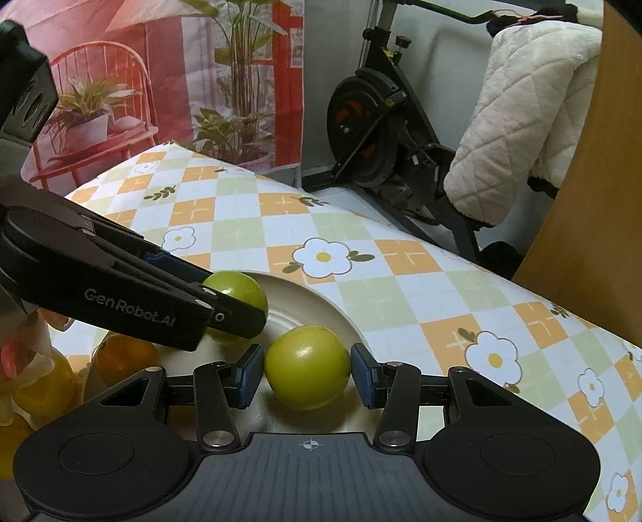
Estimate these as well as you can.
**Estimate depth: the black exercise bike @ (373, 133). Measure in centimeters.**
About 99.8 centimeters from the camera.

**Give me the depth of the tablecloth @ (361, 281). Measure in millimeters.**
Around 263 millimeters.

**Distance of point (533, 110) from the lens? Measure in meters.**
0.341 meters, roughly.

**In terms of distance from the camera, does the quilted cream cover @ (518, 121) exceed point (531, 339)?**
Yep

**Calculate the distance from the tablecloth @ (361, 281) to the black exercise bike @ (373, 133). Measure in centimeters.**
~93.8 centimeters

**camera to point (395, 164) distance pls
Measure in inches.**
Its depth is about 39.5 inches.

